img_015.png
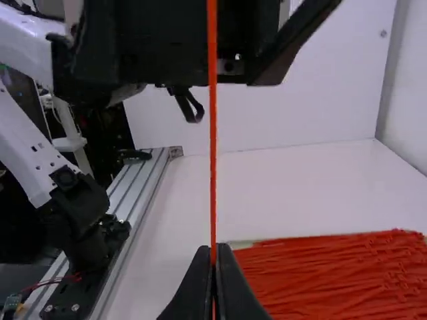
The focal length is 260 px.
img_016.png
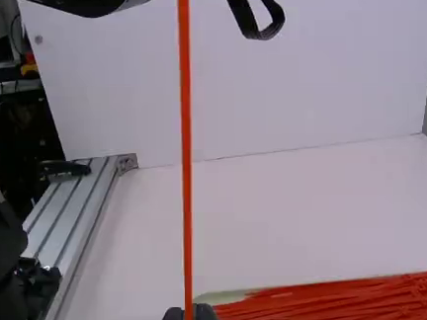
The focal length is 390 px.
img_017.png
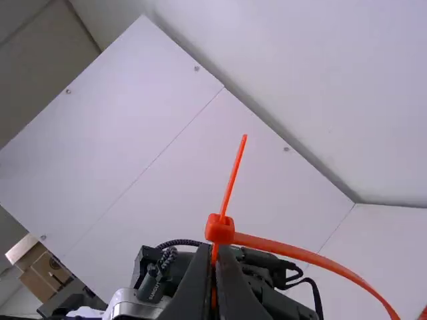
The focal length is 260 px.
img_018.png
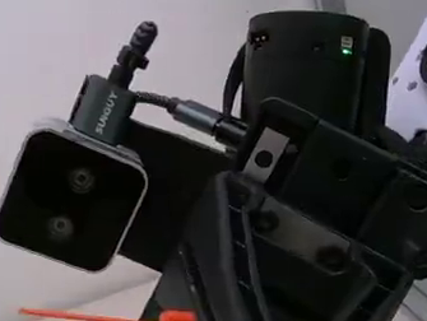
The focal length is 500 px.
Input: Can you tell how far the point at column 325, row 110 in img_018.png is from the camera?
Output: ~9.3 in.
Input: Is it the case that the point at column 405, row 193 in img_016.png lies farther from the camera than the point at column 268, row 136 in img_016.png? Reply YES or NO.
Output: NO.
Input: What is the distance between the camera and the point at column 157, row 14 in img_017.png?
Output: ~39.0 in.
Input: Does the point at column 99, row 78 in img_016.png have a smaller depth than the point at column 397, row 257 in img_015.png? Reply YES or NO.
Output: NO.
